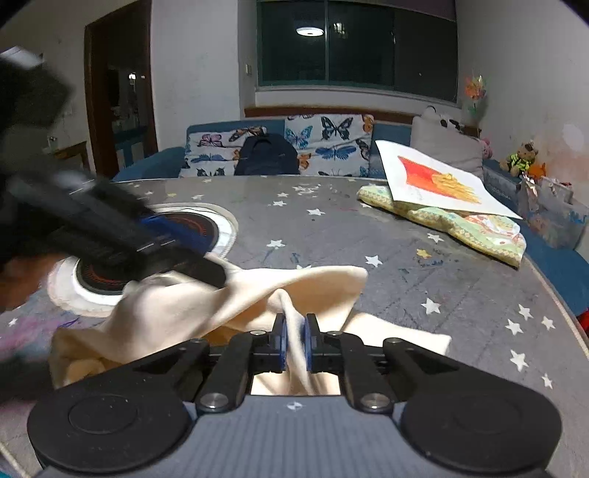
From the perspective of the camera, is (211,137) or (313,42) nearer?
(211,137)

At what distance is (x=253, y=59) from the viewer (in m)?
2.057

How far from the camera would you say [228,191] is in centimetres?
54.7

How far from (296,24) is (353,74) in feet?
2.605

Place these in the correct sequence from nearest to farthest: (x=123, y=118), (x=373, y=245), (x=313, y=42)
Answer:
(x=373, y=245)
(x=313, y=42)
(x=123, y=118)

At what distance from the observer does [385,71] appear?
216.9 centimetres

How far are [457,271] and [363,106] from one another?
7.880 ft

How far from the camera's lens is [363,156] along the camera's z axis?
5.581ft

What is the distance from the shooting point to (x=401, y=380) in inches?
2.74

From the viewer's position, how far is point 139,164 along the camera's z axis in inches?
58.38

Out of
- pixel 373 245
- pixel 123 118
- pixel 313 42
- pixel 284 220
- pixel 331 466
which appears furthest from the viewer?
pixel 123 118

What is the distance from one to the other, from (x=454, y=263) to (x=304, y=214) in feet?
0.792

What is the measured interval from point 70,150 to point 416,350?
3121 mm

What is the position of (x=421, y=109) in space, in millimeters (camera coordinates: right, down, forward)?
(1210, -1392, 2146)

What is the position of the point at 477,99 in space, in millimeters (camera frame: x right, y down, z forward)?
(1440, -1230, 1536)

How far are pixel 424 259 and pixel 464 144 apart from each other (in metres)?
1.872

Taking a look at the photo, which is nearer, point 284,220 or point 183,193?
point 284,220

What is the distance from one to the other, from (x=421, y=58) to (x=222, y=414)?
3110 millimetres

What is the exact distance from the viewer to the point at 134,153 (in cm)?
301.8

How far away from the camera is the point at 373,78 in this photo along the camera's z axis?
7.316 feet

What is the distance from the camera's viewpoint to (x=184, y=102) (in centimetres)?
186.2

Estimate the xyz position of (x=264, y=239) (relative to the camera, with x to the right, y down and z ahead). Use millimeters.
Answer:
(-41, -20, 368)

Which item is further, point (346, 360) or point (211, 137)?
point (211, 137)
